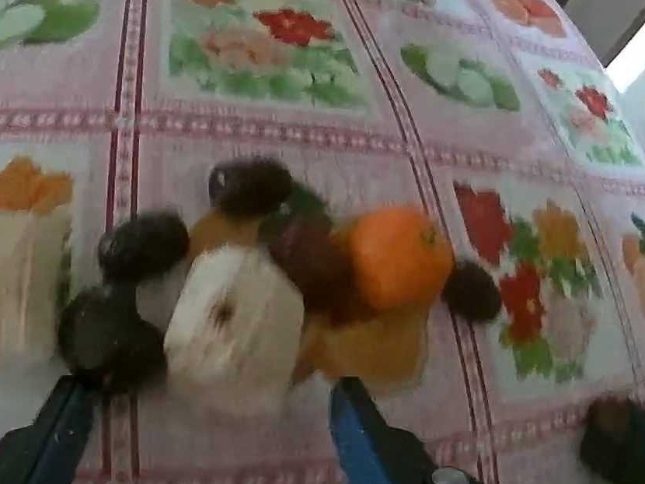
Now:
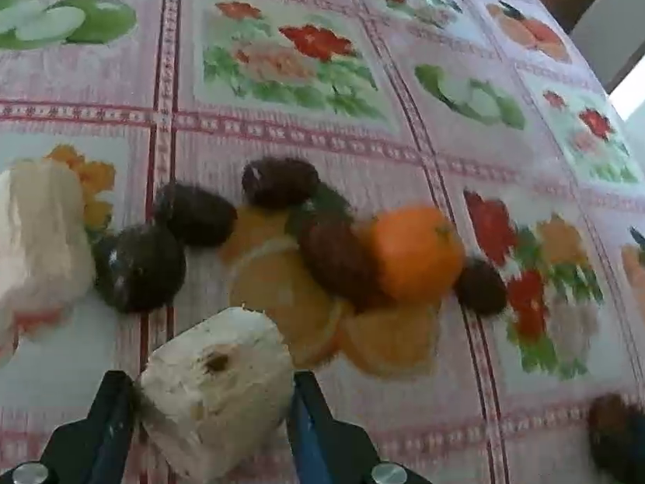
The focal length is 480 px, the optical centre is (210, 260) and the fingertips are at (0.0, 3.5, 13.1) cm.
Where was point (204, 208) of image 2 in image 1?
[164, 222]
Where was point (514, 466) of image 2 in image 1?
[506, 479]
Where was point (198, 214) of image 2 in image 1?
[160, 231]
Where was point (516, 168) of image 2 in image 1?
[510, 154]
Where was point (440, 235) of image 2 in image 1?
[426, 241]
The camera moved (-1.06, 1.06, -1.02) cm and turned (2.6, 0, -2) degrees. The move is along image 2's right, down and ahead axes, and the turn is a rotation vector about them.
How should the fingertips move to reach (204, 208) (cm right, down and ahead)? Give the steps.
Match in image 1: (164, 222)
Lens distortion: small
Corrected for the turn = (164, 222) rotated by (-2.6, 0, 2) degrees = (165, 242)
Shift in x = 165 - 204 = -39 px
Pixels from centre = 165 - 210 = -45 px
Depth = (focal length × move right - pixels from centre × move ahead) / shift = (480 × (-1.06) - (-45) × (-1.02)) / (-39) = (-508.8 - 45.9) / (-39) = -554.7 / (-39) = 14.2 cm
Right of the camera = (x - centre x) × depth / focal length = (204 - 210) × 14.2 / 480 = -0.2 cm
Down from the camera = (y - centre y) × depth / focal length = (208 - 260) × 14.2 / 480 = -1.5 cm
From the fingertips = (right, down, depth) - fingertips = (-0.2, -1.5, 14.2) - (0.0, 3.5, 13.1) = (-0.2, -5.0, 1.1) cm
Between the fingers? no
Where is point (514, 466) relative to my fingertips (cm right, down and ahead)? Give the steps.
Match in image 1: (506, 479)
Lens distortion: too large to triangulate
Depth by eye ≈ 13.8 cm
Right of the camera ≈ 11.1 cm
Down from the camera ≈ 7.5 cm
From the fingertips = (right, down, depth) - fingertips = (11.1, 7.5, 13.8) - (0.0, 3.5, 13.1) = (11.1, 4.0, 0.7) cm
Between the fingers? no
